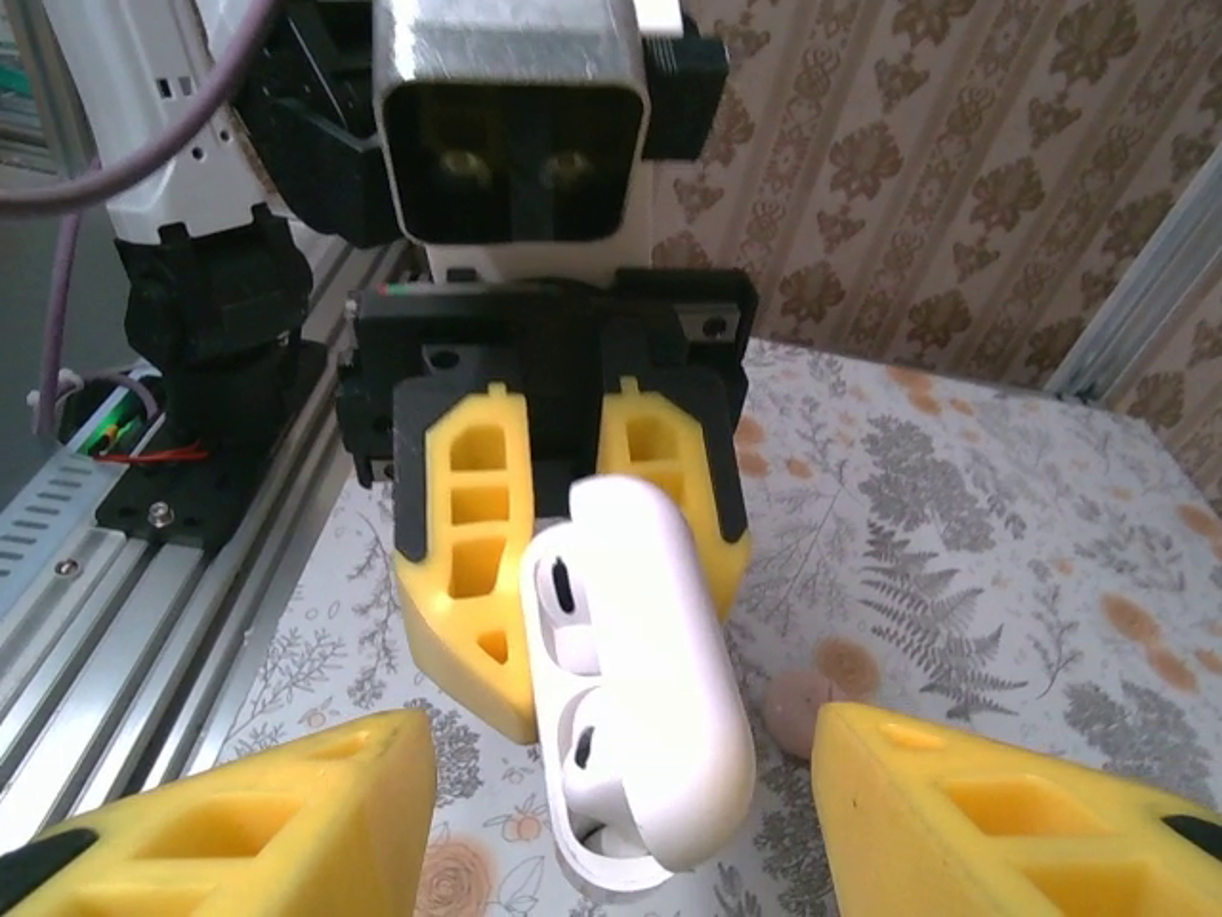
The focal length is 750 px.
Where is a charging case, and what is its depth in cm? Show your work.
Pixel: (613, 574)
Opposite edges: (535, 697), (732, 672)
Apparent size = √((732 − 535)² + (697 − 672)²) = 199 px
Real size ≈ 3.1 cm
Distance from the camera = focal length × real size ÷ apparent size = 750 × 3.1 ÷ 199 = 11.7 cm
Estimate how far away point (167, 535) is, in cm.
41.2
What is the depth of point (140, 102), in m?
0.335
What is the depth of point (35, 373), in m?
0.490
